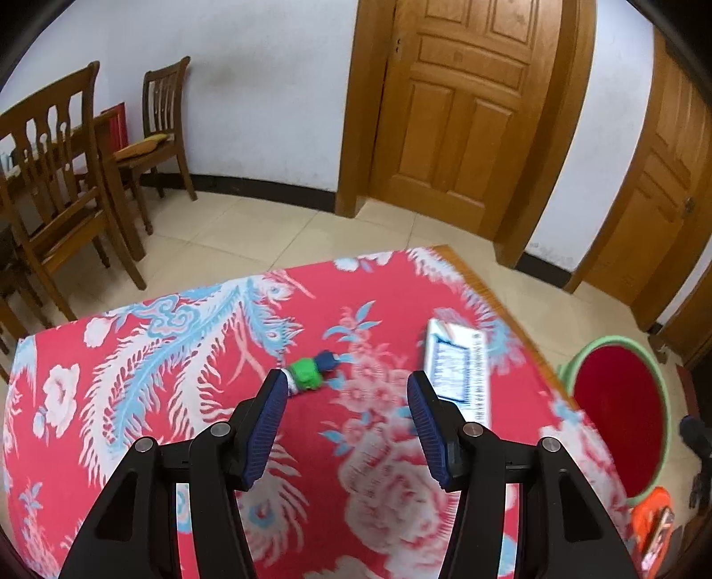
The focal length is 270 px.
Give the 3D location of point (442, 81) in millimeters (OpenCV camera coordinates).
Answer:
(445, -1070, 932)

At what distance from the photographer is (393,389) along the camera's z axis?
18.7 cm

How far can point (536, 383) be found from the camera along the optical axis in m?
0.19

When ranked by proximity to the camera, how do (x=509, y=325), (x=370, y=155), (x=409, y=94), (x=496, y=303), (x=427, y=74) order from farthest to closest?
1. (x=370, y=155)
2. (x=409, y=94)
3. (x=427, y=74)
4. (x=496, y=303)
5. (x=509, y=325)

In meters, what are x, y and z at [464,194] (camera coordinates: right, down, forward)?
(0.618, -0.598, 1.304)

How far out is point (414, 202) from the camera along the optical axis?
144.1cm

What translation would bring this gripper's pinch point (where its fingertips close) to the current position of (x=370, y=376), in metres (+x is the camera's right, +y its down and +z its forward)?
(0.015, 0.016, 0.062)

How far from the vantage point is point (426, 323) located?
0.23m

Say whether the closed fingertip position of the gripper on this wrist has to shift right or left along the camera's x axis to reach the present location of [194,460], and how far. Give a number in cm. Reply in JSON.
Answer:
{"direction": "left", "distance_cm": 4.3}

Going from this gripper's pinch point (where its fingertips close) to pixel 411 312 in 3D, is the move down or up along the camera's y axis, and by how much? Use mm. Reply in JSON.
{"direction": "up", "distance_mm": 28}

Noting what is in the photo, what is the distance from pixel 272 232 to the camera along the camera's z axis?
1246mm

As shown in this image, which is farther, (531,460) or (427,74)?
(427,74)

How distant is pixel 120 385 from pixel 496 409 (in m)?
0.29

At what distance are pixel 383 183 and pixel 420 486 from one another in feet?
4.98

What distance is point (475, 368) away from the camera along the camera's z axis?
181 millimetres

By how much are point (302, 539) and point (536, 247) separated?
1.46m

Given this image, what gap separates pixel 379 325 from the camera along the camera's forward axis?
0.738 feet

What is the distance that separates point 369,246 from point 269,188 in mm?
671

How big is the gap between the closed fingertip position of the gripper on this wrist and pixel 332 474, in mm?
69

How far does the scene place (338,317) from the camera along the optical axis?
0.23 m

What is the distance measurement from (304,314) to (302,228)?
114.4cm

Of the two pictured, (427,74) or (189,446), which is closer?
(189,446)

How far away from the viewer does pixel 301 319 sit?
0.22 metres

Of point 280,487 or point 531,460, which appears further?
point 280,487

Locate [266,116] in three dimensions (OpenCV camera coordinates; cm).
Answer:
(-41.2, -93.4, 108.6)

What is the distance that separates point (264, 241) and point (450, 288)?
1087mm

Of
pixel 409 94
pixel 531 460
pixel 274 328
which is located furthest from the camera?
pixel 409 94
